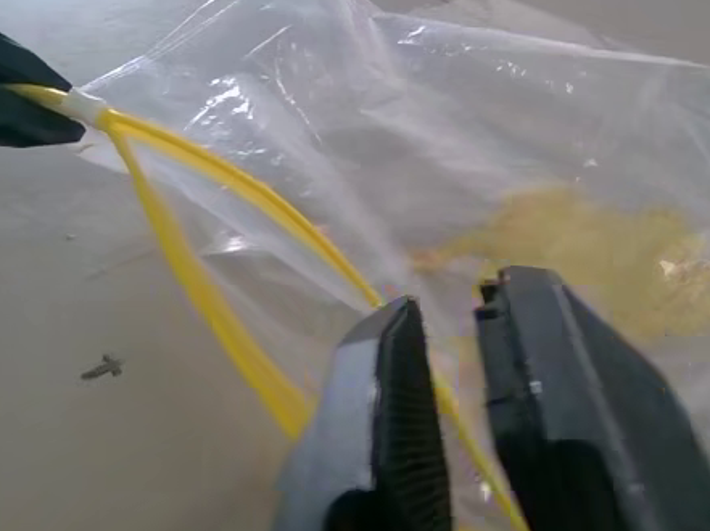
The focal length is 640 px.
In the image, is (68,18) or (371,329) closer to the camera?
(371,329)

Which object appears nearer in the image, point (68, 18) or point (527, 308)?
point (527, 308)

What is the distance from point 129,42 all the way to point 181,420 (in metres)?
0.173

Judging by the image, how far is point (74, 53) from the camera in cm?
24.7

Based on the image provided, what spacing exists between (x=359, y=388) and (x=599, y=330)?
0.029 metres

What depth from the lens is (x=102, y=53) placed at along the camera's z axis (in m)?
0.249

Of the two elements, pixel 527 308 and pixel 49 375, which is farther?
pixel 49 375

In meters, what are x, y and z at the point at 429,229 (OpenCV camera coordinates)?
(0.021, -0.010, 0.177)

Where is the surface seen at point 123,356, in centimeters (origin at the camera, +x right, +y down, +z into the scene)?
(-5.6, 2.2, 15.7)

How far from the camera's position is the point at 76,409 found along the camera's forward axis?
0.147 m

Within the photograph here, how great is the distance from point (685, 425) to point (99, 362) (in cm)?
13.3

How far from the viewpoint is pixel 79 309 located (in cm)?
16.6

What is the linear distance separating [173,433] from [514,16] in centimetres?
24.0

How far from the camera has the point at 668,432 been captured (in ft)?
0.202

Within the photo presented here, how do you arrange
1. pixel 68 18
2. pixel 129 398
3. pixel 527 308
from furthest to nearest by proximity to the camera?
pixel 68 18 > pixel 129 398 > pixel 527 308

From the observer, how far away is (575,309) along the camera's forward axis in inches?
2.98

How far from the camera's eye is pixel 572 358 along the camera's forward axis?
68 mm

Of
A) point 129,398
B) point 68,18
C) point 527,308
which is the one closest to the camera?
point 527,308

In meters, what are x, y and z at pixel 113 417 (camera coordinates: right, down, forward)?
(-0.054, 0.034, 0.146)

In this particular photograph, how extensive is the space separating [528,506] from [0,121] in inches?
5.79

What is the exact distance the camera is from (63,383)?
0.151m

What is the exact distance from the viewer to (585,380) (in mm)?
65

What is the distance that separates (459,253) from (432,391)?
8.9 cm
